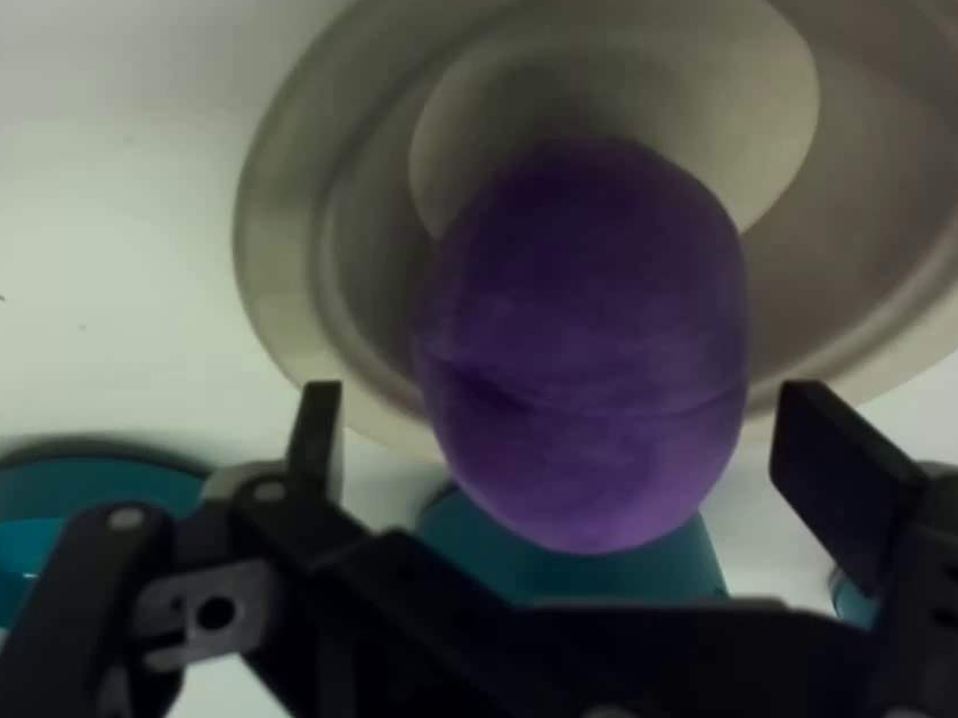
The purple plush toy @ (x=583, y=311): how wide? About 6.1 cm.
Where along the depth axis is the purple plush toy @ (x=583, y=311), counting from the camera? About 14.3 cm.
